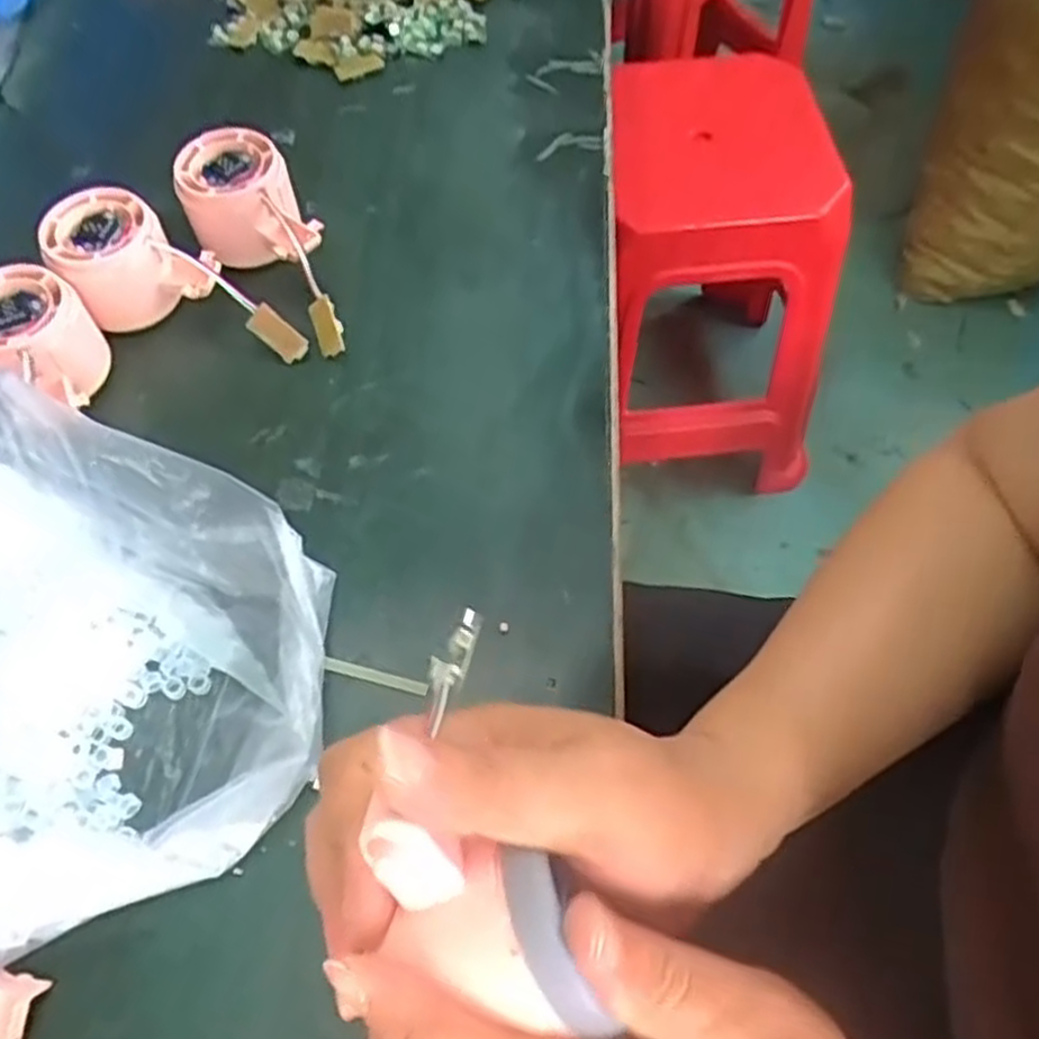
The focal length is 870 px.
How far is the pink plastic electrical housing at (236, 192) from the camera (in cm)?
48.2
